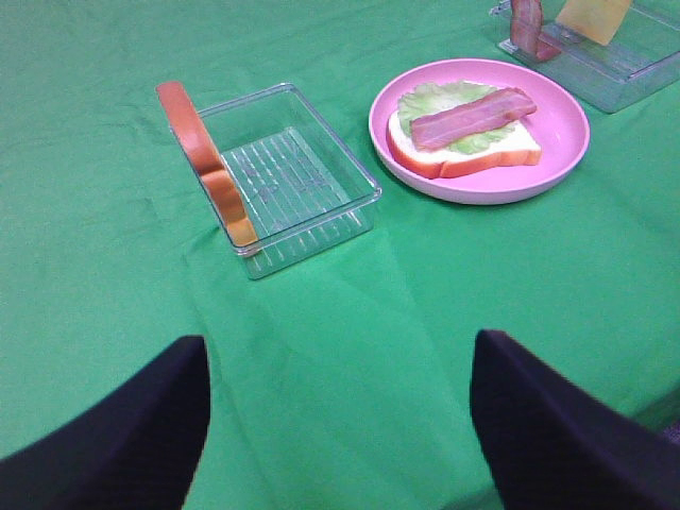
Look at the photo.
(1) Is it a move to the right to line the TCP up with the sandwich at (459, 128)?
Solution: yes
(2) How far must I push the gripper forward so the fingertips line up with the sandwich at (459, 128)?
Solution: Close to 40.1 centimeters.
